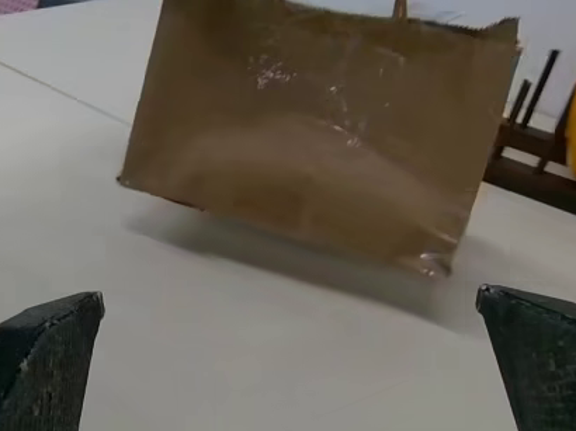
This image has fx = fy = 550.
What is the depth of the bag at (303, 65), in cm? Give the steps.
Real span ≈ 18.4 cm
Opposite edges: (159, 25), (499, 120)
Apparent span = √((499 − 159)² + (120 − 25)²) = 353 px
Distance from the camera = focal length × real span / apparent span = 550 × 18.4 / 353 = 28.7 cm
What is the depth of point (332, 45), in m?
0.283
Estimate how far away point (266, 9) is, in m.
0.286
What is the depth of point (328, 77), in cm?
28.8
